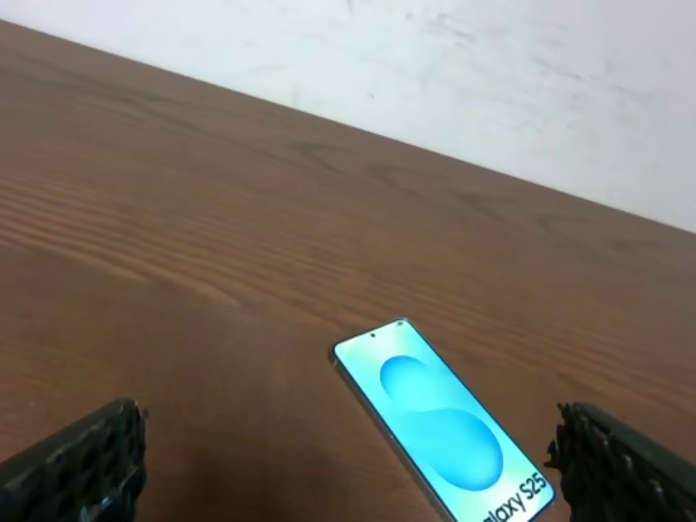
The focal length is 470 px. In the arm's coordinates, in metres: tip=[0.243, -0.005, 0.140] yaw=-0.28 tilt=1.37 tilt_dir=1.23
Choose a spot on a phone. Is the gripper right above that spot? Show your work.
Phone: at (483, 483)
Where the gripper would land: below the picture
Error right in the picture ≈ 0.121 m
Error up in the picture ≈ 0.075 m
Picture right, in the arm's axes = (cos(yaw), sin(yaw)) = (cos(-0.28), sin(-0.28)) = (0.961, -0.276)
Picture up, in the arm's axes = (-sin(yaw), cos(yaw)) = (0.276, 0.961)
Move = error right × picture right + error up × picture up = 0.121 × (0.961, -0.276) + 0.075 × (0.276, 0.961) = (0.137, 0.039) m
Goal = tip + move = (0.243, -0.005) + (0.137, 0.039) = (0.380, 0.034) m
Distance to move = √(0.137² + 0.039²) = 0.142 m
Lined up (within 0.02 m)? 0.142 ≥ 0.02, so no
